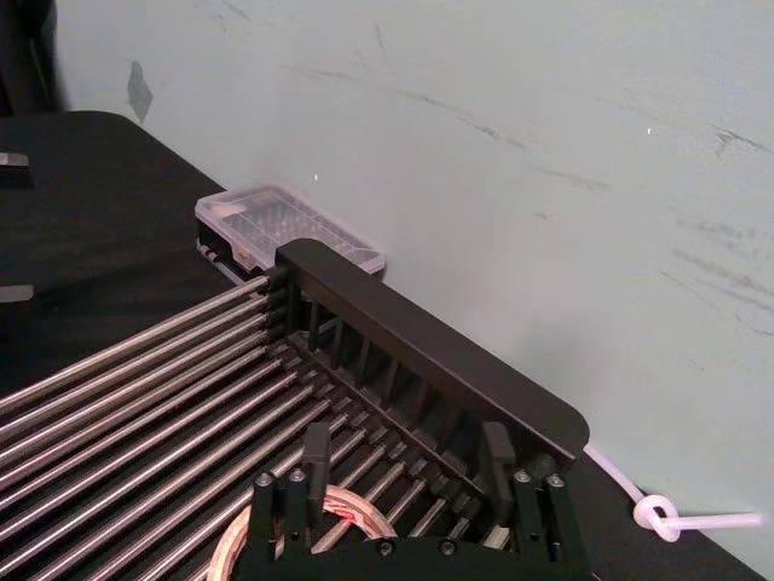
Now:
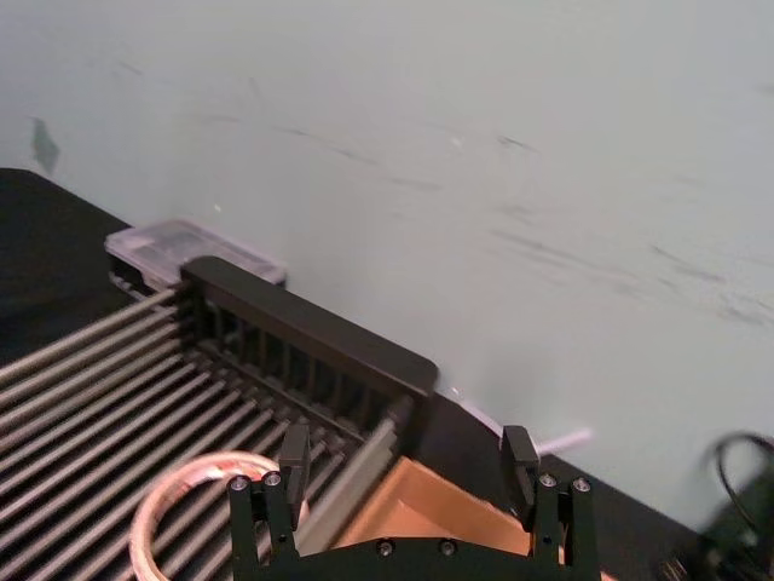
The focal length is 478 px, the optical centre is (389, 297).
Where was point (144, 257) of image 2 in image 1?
[234, 228]
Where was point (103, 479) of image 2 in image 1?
[177, 493]
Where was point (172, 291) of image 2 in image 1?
[265, 277]
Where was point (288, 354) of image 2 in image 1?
[393, 370]
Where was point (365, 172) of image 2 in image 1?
[507, 157]
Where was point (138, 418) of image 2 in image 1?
[218, 421]
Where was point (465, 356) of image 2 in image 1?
[598, 393]
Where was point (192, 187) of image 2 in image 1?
[290, 151]
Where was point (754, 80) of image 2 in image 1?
out of view
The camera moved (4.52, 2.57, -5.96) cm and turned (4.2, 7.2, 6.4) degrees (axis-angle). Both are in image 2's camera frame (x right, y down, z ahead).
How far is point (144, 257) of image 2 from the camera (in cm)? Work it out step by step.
Same point in image 1: (234, 228)
Lens distortion: small
With the camera's turn undone = (234, 228) rotated by (-4.2, -7.2, -6.4) degrees = (161, 283)
Parallax in y = 283 - 257 = 26 px
Pixels from centre = 283 - 297 = -14 px
Depth = (focal length · move down - pixels from centre · move ahead) / parallax = (478 · 2.57 - (-14) · (-5.96)) / 26 = (1228.46 - 83.44) / 26 = 1145.02 / 26 = 44.0 cm
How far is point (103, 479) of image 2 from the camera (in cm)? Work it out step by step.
Same point in image 1: (177, 493)
Lens distortion: small
With the camera's turn undone = (177, 493) rotated by (-4.2, -7.2, -6.4) degrees = (119, 579)
Parallax in y = 579 - 479 = 100 px
Pixels from centre = 579 - 297 = 282 px
Depth = (focal length · move down - pixels from centre · move ahead) / parallax = (478 · 2.57 - 282 · (-5.96)) / 100 = (1228.46 - (-1680.72)) / 100 = 2909.18 / 100 = 29.1 cm
